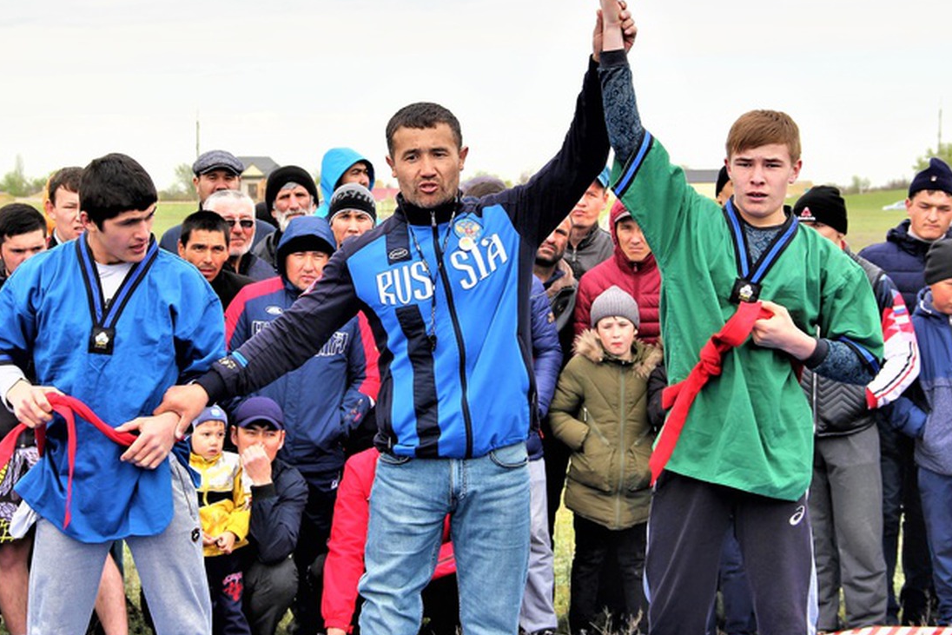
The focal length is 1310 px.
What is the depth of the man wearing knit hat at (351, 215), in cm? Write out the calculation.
Edge pixels: (342, 185), (359, 236)
Physical size ≈ 30.7 cm
Size in pixels = sqrt((359 - 342)^2 + (236 - 185)^2) = 54 px
Distance from the camera = focal length * physical size / size in pixels = 1310 * 30.7 / 54 = 744.8 cm
